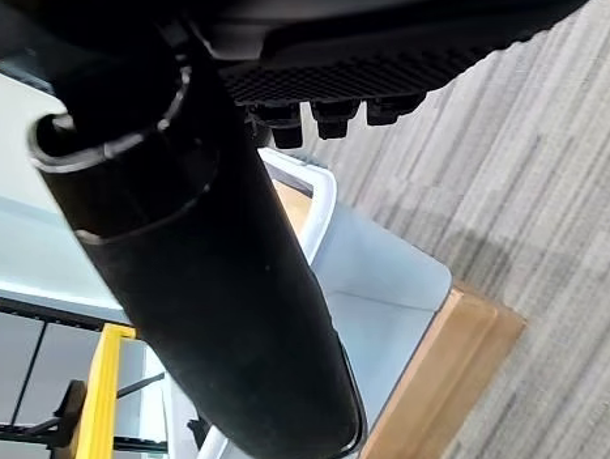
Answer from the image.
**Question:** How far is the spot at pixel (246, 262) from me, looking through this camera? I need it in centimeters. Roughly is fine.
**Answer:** Somewhere near 7 cm.

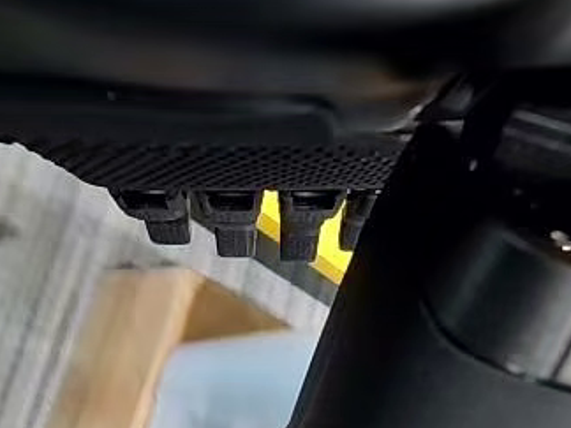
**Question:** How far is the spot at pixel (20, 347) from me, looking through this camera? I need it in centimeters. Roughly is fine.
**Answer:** Somewhere near 64 cm.

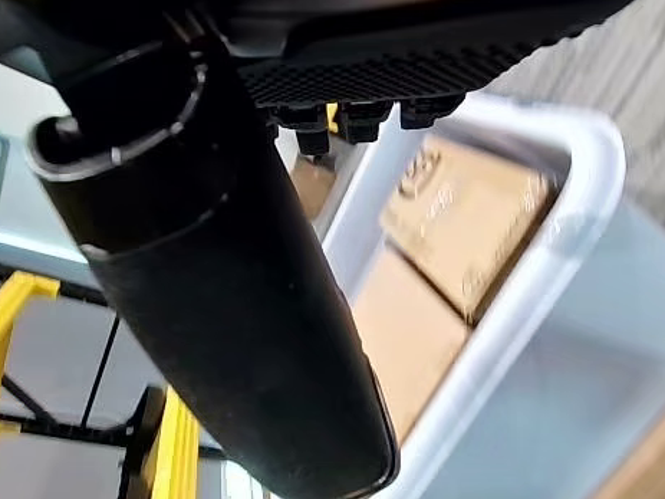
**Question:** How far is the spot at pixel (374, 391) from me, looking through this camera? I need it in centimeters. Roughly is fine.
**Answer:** Somewhere near 9 cm.

